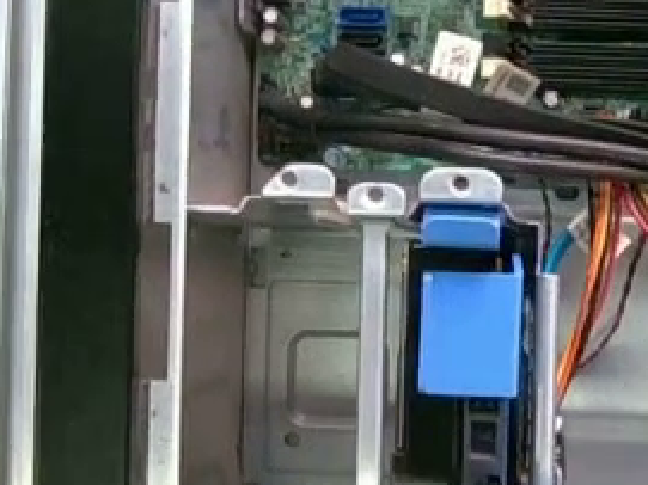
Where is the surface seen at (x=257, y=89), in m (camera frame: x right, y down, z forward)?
(-0.023, -0.055, 0.351)

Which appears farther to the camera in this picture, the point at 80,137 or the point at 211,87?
the point at 211,87

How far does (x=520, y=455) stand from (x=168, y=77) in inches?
4.28

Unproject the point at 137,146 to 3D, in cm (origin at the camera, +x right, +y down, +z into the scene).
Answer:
(-3.5, -1.8, 19.2)

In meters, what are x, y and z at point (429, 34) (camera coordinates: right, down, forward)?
(0.038, -0.074, 0.339)

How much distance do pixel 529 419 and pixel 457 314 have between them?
0.103 ft

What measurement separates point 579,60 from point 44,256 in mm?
206

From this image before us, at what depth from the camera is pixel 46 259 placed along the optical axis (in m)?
0.194

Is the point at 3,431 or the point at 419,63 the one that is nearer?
the point at 419,63

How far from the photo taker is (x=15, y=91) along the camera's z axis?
0.382m

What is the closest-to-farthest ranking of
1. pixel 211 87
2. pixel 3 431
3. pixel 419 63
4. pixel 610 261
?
pixel 610 261, pixel 211 87, pixel 419 63, pixel 3 431

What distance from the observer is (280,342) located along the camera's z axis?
1.178 feet

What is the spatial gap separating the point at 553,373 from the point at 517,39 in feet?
0.503

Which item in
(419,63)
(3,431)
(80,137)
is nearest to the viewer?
(80,137)

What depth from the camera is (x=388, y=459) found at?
207 mm

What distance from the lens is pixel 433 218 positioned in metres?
0.193

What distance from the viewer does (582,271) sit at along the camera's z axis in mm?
290

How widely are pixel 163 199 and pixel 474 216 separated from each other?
63 mm

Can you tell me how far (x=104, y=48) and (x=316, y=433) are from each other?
201 millimetres

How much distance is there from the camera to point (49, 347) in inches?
7.62

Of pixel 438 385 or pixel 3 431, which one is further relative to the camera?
pixel 3 431

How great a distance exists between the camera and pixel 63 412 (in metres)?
0.193

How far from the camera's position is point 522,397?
0.670 ft
